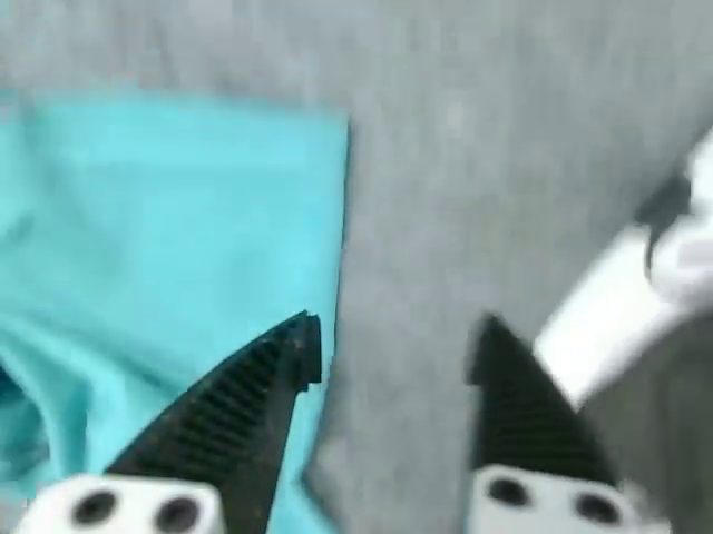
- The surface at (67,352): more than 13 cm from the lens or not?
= Yes.
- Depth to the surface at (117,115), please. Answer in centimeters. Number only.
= 15.8
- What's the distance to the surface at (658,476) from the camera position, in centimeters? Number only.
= 17.5
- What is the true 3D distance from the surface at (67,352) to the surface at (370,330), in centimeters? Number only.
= 11.9
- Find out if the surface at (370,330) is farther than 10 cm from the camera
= Yes.
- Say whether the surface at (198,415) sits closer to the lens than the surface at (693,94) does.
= Yes.
